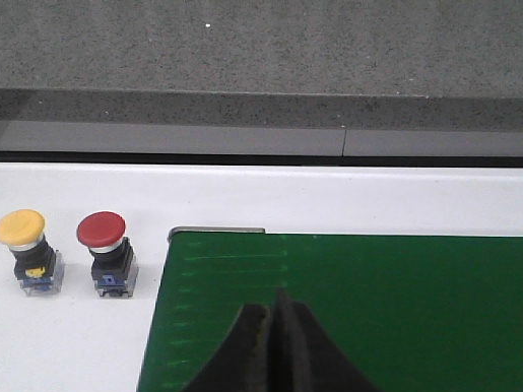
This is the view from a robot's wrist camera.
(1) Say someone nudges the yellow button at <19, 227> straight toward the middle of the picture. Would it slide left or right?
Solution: right
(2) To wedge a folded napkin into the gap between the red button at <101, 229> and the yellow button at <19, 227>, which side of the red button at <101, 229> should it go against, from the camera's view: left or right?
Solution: left
